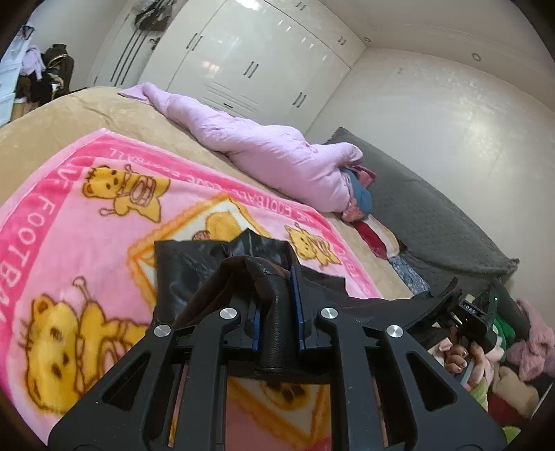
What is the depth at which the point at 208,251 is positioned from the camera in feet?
1.277

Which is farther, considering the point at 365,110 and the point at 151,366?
the point at 365,110

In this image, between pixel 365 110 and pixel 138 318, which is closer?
pixel 138 318

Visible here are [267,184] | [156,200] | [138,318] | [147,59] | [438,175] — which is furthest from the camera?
[147,59]

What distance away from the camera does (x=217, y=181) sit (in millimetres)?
682

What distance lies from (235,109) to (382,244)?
7.522ft

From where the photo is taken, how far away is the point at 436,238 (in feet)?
3.815

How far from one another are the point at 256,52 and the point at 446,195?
2.541 meters

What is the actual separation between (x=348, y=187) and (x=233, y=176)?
70.5 centimetres

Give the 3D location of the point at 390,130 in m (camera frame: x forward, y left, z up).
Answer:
(1.846, -1.172, 0.935)

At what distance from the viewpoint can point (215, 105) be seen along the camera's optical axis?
2283mm

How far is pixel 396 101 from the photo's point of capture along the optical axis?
5.978 feet

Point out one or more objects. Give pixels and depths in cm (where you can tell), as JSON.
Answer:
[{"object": "pink cartoon blanket", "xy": [87, 222]}, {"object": "rolled lilac duvet", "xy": [264, 149], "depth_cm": 91.3}, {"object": "tan bed sheet", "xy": [87, 108]}, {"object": "black leather-like garment", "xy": [194, 264], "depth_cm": 31.5}]

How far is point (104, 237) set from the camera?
0.896ft

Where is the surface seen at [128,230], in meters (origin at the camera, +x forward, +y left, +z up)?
(0.324, 0.273, -0.018)

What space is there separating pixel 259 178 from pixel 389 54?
2.789 m

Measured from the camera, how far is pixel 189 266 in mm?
304

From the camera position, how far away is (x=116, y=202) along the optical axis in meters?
0.348
